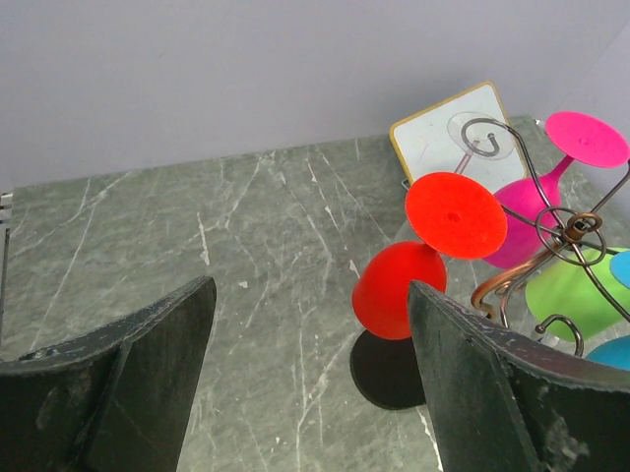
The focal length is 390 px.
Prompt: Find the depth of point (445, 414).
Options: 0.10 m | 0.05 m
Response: 0.10 m

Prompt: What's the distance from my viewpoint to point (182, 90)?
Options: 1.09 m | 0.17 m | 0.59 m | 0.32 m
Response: 0.59 m

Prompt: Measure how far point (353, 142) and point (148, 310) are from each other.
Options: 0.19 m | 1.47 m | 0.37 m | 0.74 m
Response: 0.74 m

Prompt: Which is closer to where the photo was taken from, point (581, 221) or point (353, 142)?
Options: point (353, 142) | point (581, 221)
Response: point (581, 221)

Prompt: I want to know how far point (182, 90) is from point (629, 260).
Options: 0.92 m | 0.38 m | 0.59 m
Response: 0.59 m

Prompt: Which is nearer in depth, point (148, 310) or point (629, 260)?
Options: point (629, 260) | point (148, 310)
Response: point (148, 310)

